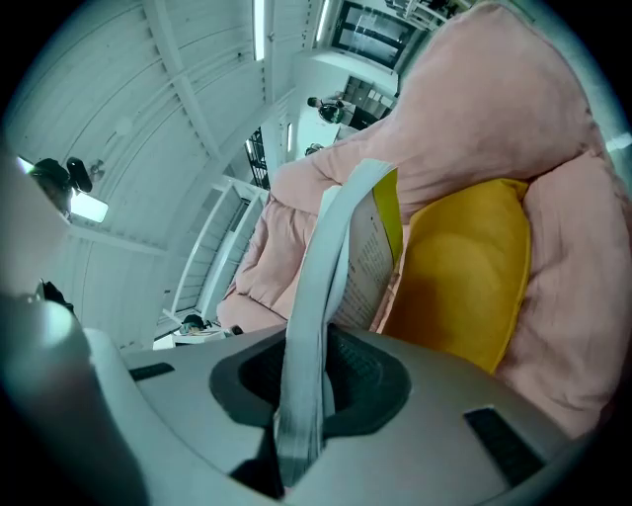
point <210, 302> depth estimate	155.0 cm
point <287, 184> z-depth	47.4 cm
front-most of point <235, 138>, point <262, 224>	point <262, 224>
point <371, 153> depth from viewpoint	21.6 cm
point-to-point distance point <262, 224>–point <271, 334>	49.4 cm
distance from point <224, 197> to point <235, 138>	178.1 cm
point <224, 197> depth from viewpoint	174.8 cm
point <210, 302> → point <371, 153> length	207.0 cm
